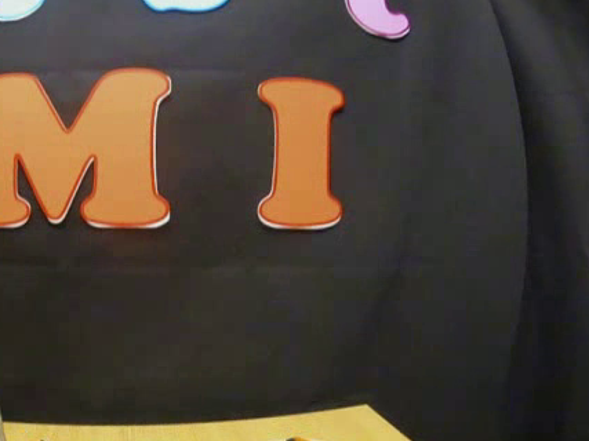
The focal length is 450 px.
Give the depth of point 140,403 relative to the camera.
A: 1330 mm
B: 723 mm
B

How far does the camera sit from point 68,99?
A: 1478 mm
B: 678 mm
B

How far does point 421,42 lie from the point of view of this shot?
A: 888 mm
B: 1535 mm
A

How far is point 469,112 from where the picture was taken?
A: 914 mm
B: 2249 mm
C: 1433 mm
A

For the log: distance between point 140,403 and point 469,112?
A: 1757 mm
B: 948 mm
B

